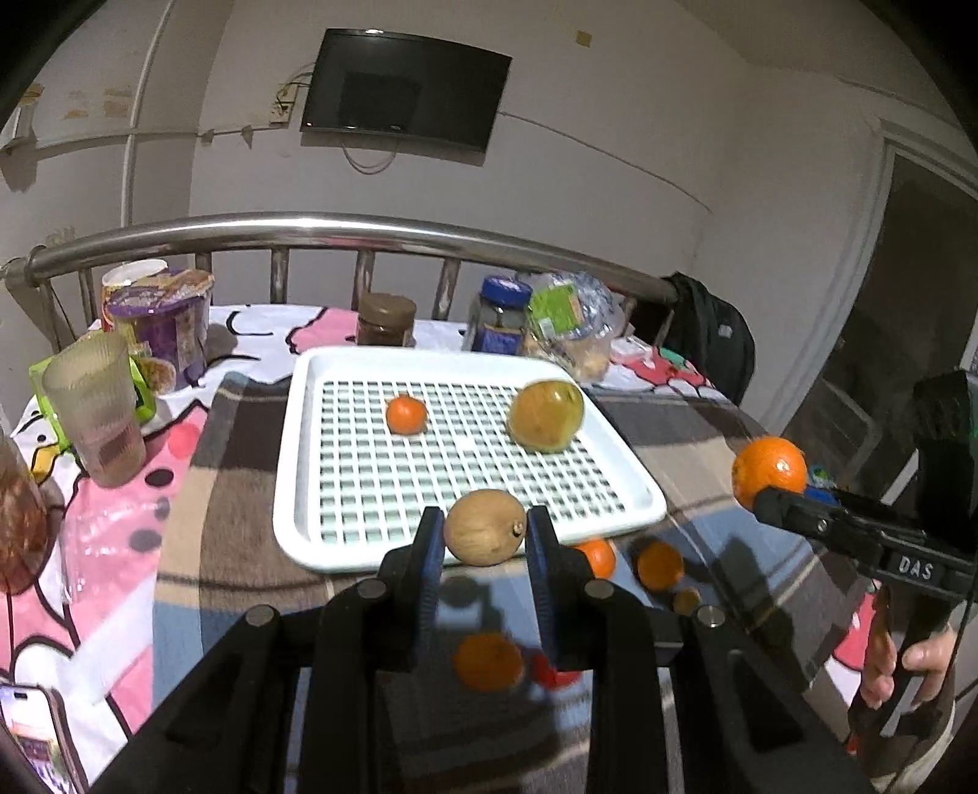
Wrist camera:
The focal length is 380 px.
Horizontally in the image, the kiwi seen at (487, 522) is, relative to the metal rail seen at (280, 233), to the right.
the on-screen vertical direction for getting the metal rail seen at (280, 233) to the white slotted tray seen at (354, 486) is down
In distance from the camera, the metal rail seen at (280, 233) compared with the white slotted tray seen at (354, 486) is farther.
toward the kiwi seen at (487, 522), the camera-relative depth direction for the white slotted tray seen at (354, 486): closer
